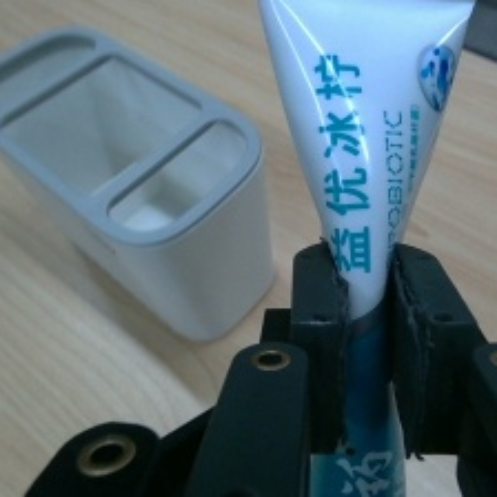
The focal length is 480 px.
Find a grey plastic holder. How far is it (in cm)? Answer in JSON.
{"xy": [127, 176], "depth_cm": 19.4}
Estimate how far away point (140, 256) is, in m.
0.188
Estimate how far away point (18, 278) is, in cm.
30.2
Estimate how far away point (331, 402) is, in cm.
7.8
